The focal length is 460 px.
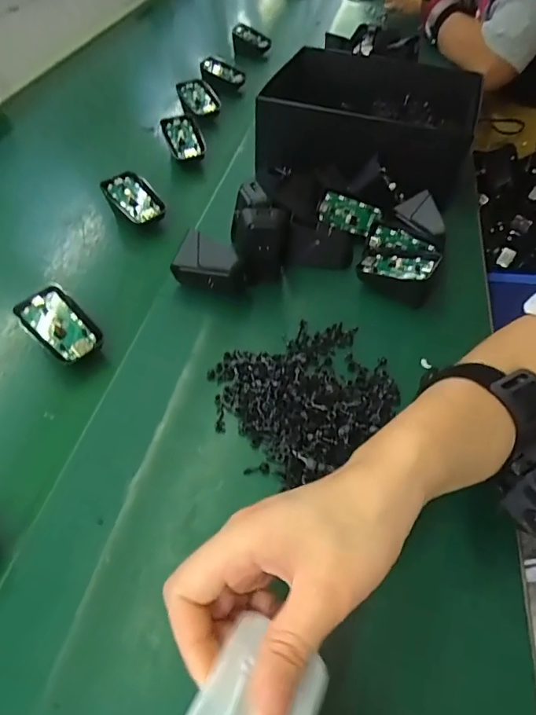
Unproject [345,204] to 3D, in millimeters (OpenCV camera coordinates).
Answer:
(77, -152, 462)

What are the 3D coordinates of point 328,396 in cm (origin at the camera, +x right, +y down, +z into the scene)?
(4.6, 2.9, 35.0)

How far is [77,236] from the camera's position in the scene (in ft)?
1.607

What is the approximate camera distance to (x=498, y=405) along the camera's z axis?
259mm

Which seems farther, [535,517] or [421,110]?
[421,110]

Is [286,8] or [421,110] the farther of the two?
[286,8]

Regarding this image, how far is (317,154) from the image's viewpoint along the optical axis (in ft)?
1.637

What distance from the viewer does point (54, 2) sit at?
123.5 centimetres

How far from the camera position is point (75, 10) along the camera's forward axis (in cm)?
122.3

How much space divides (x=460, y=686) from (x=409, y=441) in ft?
0.483

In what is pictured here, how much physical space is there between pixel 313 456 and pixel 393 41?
0.736 meters

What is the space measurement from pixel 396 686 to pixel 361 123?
1.550 feet

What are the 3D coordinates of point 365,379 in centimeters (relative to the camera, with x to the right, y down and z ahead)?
(7.6, 1.7, 36.2)

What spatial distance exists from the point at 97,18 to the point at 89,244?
3.520ft

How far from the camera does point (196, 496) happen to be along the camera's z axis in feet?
1.002

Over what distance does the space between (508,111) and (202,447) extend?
941 millimetres

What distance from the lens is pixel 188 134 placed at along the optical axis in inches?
22.54

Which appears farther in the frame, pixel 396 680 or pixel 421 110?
pixel 421 110

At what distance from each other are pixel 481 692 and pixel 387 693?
51 millimetres

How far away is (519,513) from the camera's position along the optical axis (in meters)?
0.254

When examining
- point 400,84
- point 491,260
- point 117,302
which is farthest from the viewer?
point 491,260

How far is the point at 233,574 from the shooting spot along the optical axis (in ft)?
0.639

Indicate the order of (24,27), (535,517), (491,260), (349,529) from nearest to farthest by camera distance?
(349,529) → (535,517) → (491,260) → (24,27)
